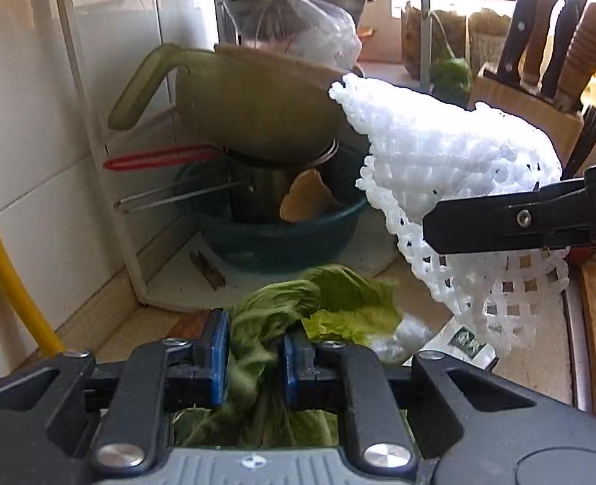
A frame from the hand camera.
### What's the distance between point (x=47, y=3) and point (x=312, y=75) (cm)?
Just about 22 cm.

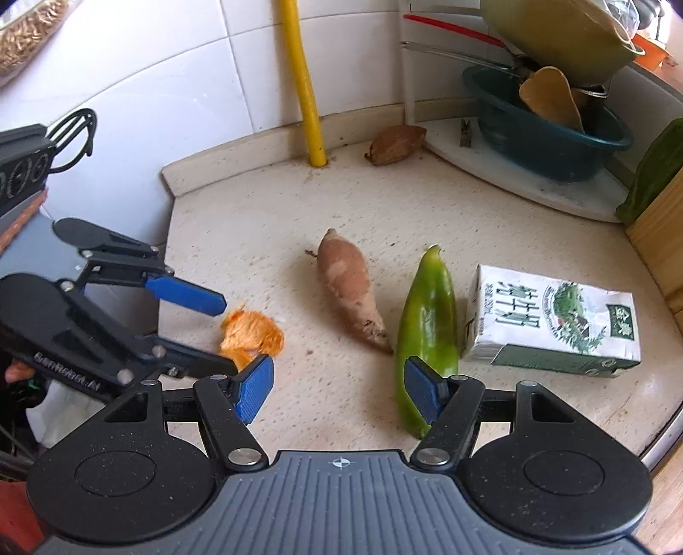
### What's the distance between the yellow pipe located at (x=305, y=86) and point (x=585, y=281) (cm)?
Just about 32 cm.

